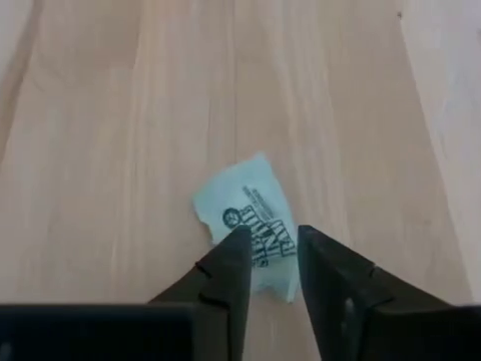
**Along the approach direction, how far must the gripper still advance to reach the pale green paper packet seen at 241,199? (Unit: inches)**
0.8 inches

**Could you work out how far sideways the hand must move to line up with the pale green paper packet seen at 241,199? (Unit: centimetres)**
left: 1.1 centimetres

